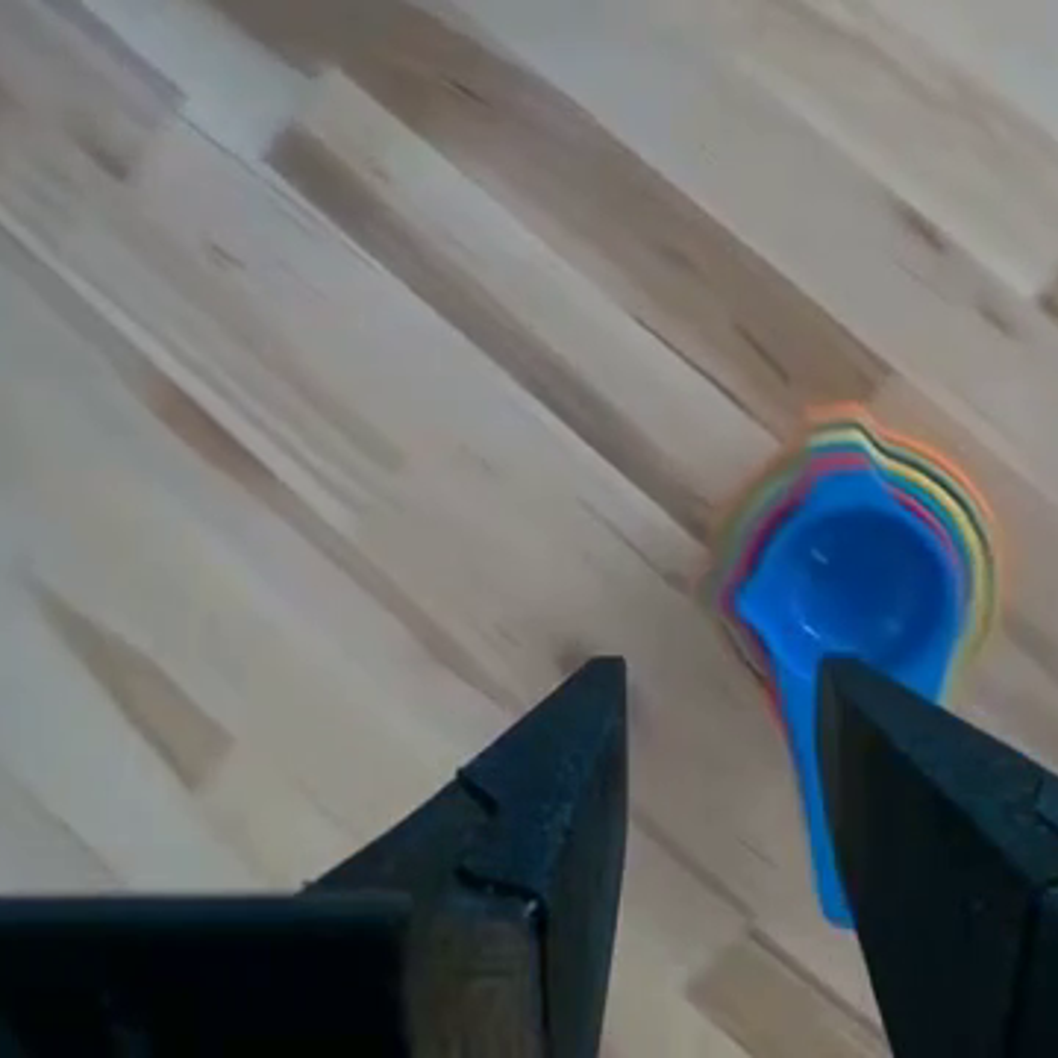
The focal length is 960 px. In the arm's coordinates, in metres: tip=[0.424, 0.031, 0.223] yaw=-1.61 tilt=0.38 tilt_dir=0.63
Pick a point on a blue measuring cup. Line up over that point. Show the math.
Blue measuring cup: at (847, 592)
Going straight down, the gripper lands at: (817, 564)
Gap right in the image ≈ 0.008 m
Gap up in the image ≈ -0.008 m
Image right, in the arm's axes = (cos(yaw), sin(yaw)) = (cos(-1.61), sin(-1.61)) = (-0.039, -0.999)
Image up, in the arm's axes = (-sin(yaw), cos(yaw)) = (0.999, -0.039)
Move = gap right · image right + gap up · image up = 0.008 · (-0.039, -0.999) + (-0.008) · (0.999, -0.039) = (-0.008, -0.008) m
Goal = tip + move = (0.424, 0.031) + (-0.008, -0.008) = (0.416, 0.023) m
Length of the move = √((-0.008)² + (-0.008)²) = 0.011 m
Lined up already (within 0.02 m)? 0.011 < 0.02, so yes
